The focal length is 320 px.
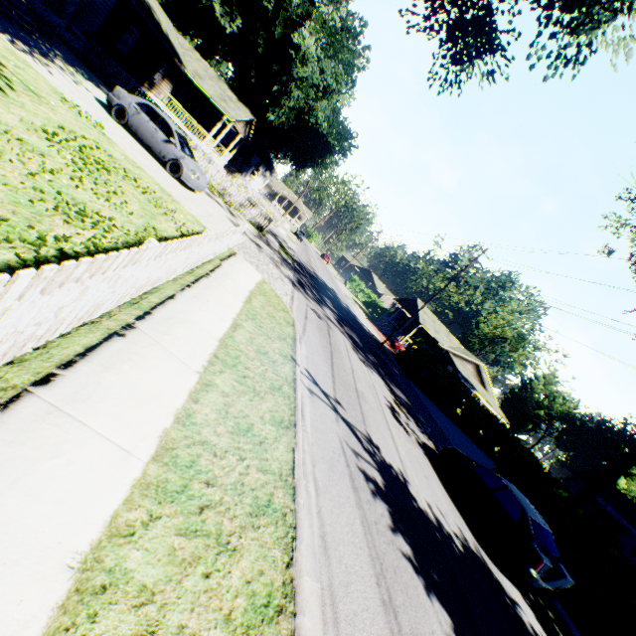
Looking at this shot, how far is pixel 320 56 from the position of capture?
101 ft

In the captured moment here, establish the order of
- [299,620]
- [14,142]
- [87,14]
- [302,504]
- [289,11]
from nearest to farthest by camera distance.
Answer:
[299,620]
[302,504]
[14,142]
[87,14]
[289,11]

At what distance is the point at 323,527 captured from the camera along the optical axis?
445 cm

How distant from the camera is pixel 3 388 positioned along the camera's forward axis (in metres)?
2.54

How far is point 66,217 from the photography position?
5109 millimetres

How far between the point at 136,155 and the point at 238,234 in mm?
5775

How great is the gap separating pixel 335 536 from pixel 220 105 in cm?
3362

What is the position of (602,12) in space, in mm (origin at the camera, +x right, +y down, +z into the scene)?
(11149, -11967, 12453)

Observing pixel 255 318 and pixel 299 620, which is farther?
pixel 255 318

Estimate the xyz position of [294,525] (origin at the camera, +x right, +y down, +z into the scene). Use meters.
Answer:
(-0.28, 2.53, 3.88)

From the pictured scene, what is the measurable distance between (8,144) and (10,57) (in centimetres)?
669

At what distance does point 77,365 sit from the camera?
3.21 metres

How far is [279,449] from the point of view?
15.8ft

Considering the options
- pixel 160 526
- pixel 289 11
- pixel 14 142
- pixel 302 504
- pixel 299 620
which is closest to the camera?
pixel 160 526

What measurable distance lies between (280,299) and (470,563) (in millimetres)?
9355

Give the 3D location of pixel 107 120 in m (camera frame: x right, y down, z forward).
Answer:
(-8.27, -7.76, 12.52)

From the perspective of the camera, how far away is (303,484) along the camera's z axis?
4828 mm

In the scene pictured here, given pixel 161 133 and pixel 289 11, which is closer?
pixel 161 133

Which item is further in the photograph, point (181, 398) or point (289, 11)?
point (289, 11)

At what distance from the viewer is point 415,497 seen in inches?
312

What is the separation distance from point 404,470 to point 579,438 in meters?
81.0

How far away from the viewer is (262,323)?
8461 millimetres

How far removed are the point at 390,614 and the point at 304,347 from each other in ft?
22.6
